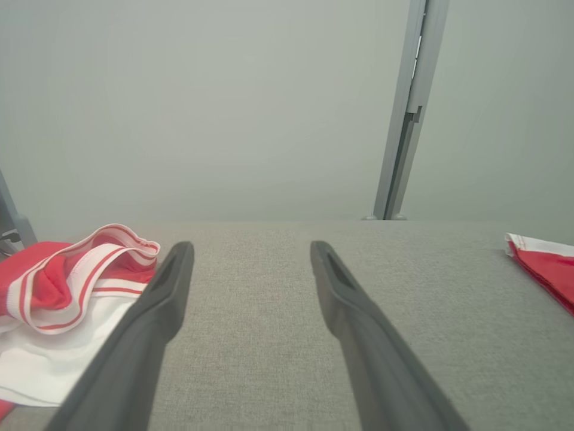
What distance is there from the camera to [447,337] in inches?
9.62

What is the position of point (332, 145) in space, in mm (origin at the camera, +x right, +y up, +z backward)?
(99, 155, -675)

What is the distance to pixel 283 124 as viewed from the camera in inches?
25.49

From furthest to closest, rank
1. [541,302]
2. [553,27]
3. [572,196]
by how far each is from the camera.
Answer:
[572,196], [553,27], [541,302]

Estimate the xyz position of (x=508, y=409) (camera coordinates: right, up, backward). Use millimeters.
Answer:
(147, -128, -195)

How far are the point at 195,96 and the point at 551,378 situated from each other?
0.660m

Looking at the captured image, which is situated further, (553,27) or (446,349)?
(553,27)

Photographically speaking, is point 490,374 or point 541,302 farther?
point 541,302

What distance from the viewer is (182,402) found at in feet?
0.609

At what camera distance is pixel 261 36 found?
573 millimetres

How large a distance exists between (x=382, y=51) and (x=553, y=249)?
0.454m

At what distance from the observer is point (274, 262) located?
0.336 m

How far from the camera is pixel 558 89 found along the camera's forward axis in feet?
2.139

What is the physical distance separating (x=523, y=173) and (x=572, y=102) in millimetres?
168

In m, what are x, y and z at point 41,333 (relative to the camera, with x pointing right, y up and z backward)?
(-0.176, -0.084, -0.187)

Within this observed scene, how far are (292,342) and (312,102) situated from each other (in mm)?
525

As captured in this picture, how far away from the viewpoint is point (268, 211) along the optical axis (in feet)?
2.413

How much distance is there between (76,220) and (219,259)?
0.600 meters

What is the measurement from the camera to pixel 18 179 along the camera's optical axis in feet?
2.151

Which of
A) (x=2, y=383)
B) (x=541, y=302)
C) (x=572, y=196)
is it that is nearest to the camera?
(x=2, y=383)

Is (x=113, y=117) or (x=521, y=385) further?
(x=113, y=117)

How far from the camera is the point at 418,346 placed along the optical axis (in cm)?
23.5

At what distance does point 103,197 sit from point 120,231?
0.491 meters
